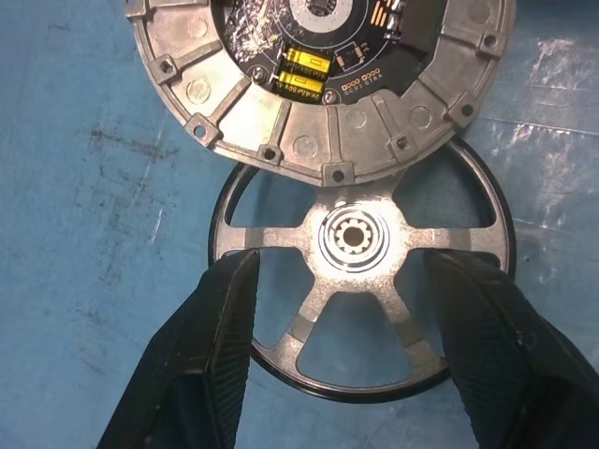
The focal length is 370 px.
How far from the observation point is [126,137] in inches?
6.77

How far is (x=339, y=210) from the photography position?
11.0 centimetres

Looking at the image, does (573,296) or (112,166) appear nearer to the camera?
(573,296)

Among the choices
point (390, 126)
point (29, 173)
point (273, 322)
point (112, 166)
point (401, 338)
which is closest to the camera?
point (390, 126)

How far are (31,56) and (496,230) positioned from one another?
9.95 inches

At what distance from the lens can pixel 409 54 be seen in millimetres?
90

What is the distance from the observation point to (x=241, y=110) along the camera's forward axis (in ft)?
0.292

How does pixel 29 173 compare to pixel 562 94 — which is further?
pixel 29 173

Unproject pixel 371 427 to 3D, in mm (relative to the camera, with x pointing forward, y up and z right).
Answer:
(126, -69, 24)

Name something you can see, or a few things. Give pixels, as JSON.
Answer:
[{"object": "spoked rotor", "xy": [360, 298]}]

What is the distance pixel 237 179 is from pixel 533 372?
0.098 metres

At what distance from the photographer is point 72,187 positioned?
187 millimetres

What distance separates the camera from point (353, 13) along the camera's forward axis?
0.298 ft

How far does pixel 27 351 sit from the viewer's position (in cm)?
20.6

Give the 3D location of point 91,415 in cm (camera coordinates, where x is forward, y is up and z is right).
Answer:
(18.5, -9.6, -10.8)

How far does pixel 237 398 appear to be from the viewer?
0.257 ft

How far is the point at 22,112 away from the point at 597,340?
0.926ft
